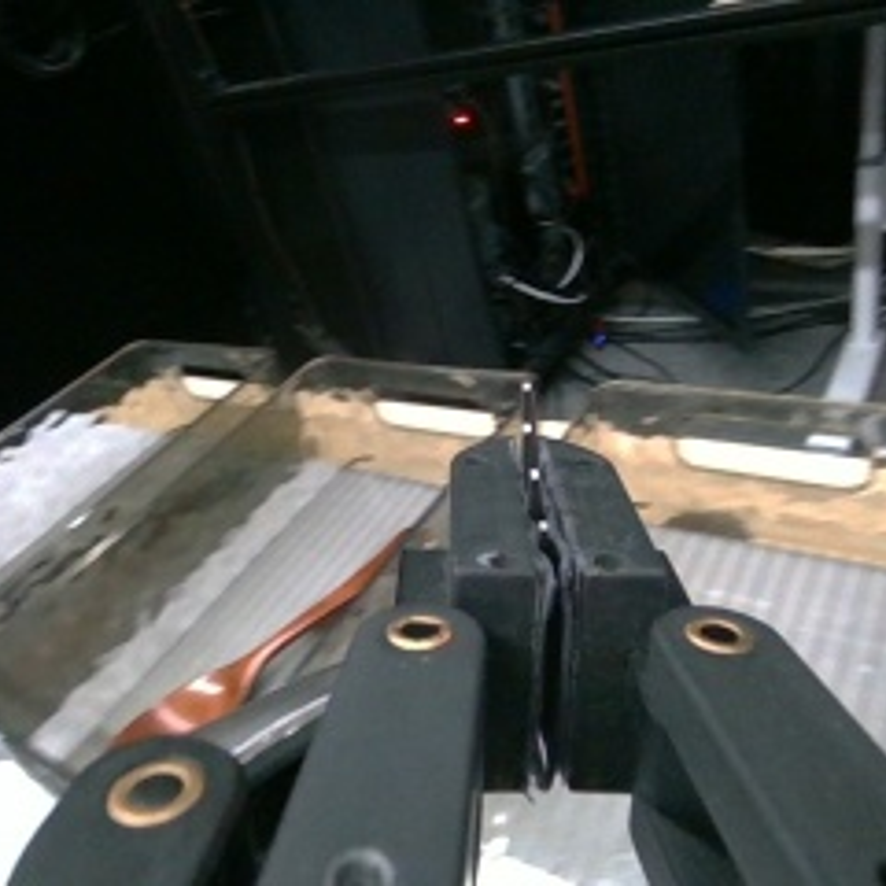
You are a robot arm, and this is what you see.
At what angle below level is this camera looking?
32°
